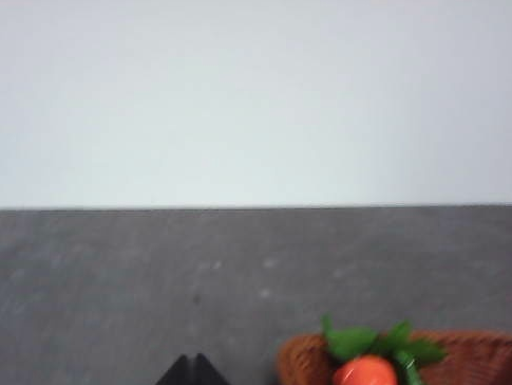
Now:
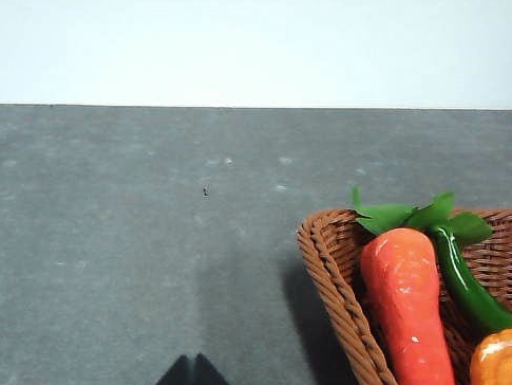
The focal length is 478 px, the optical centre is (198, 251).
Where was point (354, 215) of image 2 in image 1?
[325, 340]
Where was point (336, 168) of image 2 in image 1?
[315, 272]
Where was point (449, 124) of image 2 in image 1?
[418, 222]
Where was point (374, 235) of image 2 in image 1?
[343, 360]
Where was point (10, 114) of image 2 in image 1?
[17, 219]
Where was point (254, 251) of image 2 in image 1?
[242, 362]
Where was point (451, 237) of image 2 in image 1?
[410, 361]
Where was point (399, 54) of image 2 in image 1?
[369, 161]
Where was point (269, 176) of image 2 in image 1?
[255, 281]
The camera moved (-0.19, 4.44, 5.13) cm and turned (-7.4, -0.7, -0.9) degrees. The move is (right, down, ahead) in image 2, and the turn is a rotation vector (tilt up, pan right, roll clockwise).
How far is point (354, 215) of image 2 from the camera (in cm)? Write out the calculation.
Same point in image 1: (325, 340)
Lens distortion: small
Without the rotation = (325, 340) rotated by (7.4, 0.7, 0.9) degrees = (328, 279)
Parallax in y = 279 - 215 = 64 px
Pixels from centre = 279 - 251 = 28 px
Depth = (focal length * move down - pixels from centre * move ahead) / parallax = (478 * 4.44 - 28 * 5.13) / 64 = (2122.32 - 143.64) / 64 = 1978.68 / 64 = 30.9 cm
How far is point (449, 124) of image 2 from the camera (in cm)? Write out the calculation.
Same point in image 1: (418, 222)
Lens distortion: small
Without the rotation = (418, 222) rotated by (7.4, 0.7, 0.9) degrees = (430, 162)
Parallax in y = 162 - 124 = 38 px
Pixels from centre = 162 - 251 = -89 px
Depth = (focal length * move down - pixels from centre * move ahead) / parallax = (478 * 4.44 - (-89) * 5.13) / 38 = (2122.32 - (-456.57)) / 38 = 2578.89 / 38 = 67.9 cm
